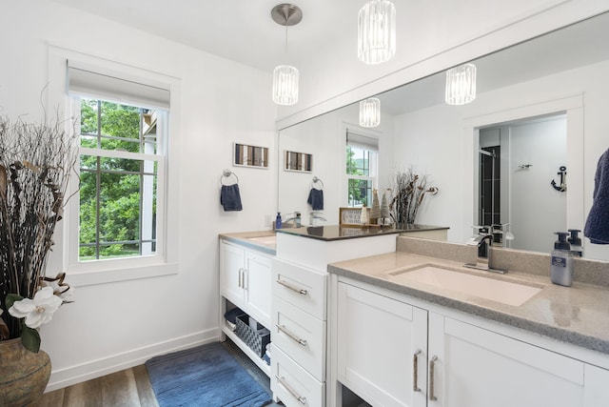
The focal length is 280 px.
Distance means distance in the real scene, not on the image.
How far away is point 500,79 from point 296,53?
1.59 m

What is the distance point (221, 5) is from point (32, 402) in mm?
2436

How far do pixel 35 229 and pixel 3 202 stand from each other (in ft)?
0.62

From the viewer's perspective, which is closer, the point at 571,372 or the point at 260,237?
the point at 571,372

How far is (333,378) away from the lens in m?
1.30

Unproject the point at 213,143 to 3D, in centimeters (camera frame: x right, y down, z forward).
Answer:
(-78, -52, 240)

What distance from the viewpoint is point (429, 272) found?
138cm

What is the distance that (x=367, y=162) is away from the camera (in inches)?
75.4

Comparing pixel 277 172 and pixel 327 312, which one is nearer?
pixel 327 312

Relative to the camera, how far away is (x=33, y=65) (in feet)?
5.65

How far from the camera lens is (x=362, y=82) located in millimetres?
1870

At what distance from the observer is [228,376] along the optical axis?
191 centimetres

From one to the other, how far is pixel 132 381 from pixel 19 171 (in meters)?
1.48

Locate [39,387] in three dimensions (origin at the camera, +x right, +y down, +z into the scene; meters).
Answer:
(-1.31, 0.91, 1.38)

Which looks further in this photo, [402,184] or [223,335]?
[223,335]

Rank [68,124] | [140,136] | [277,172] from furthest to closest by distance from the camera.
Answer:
[277,172], [140,136], [68,124]

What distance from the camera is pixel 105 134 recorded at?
6.73 feet

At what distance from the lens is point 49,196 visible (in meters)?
1.55

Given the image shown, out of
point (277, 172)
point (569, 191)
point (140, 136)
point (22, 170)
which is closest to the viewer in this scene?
point (569, 191)

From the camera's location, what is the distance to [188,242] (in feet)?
7.52

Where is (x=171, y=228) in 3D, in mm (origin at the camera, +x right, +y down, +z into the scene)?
(-1053, 196, 2205)

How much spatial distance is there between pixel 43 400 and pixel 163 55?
244 cm

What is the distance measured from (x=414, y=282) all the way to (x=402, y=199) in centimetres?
83
